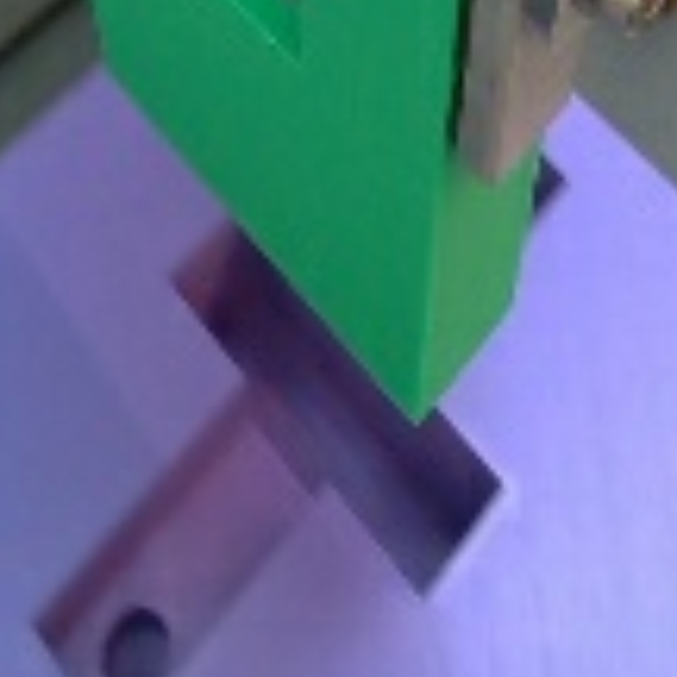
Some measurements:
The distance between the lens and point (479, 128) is 14 centimetres.
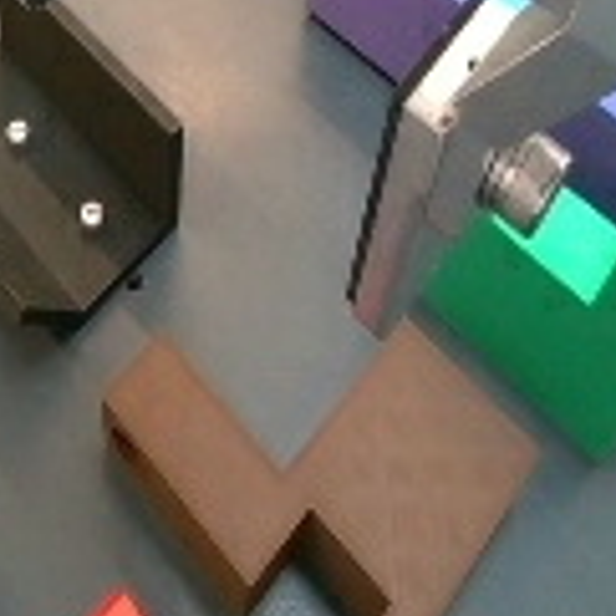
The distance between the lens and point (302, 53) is 40 centimetres.
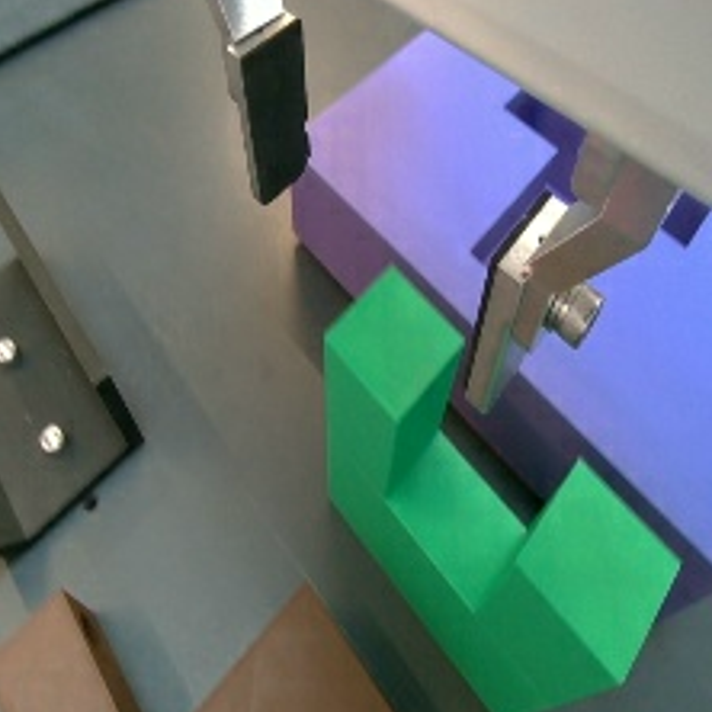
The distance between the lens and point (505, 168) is 25 centimetres.
